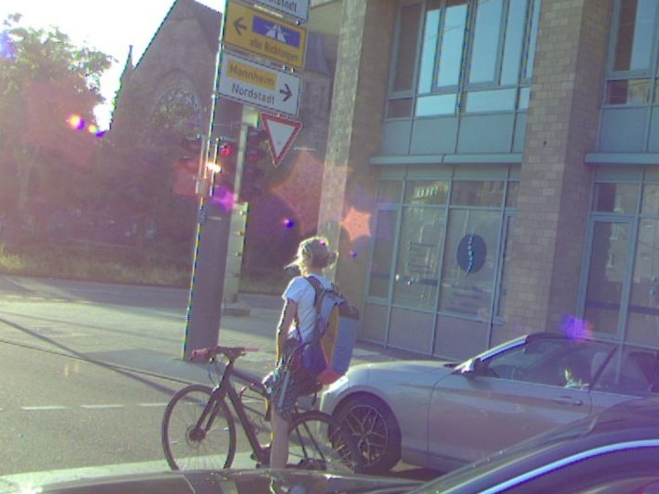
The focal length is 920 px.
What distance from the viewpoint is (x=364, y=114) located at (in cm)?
1868

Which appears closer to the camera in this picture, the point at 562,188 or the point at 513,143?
the point at 562,188

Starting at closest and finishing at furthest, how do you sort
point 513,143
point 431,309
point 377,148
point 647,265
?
point 647,265, point 513,143, point 431,309, point 377,148

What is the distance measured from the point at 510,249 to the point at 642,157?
307 cm

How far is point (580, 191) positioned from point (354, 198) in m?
5.51

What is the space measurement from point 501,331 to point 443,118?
4165mm

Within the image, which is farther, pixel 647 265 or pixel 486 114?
pixel 486 114

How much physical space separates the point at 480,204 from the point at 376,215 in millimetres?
2469

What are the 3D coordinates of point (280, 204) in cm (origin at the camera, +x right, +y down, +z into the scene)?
(-324, -275, 6386)

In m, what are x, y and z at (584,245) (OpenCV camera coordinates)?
(4.13, -0.03, 14.49)

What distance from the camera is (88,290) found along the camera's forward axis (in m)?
31.1

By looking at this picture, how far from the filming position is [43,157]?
170ft

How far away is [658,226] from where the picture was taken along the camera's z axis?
13677 millimetres

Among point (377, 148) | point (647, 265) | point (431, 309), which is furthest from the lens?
point (377, 148)

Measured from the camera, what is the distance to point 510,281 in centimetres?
1467

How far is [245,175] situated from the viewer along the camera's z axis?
23564mm

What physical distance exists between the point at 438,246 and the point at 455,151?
1.73 meters

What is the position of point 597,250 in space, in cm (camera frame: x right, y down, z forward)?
(429, 4, 1441)

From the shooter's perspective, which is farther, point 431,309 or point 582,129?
point 431,309

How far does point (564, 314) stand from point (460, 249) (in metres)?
2.90

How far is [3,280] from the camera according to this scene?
30002mm

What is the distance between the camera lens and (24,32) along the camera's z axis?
50.4m

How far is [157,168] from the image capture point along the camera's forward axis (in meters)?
57.3
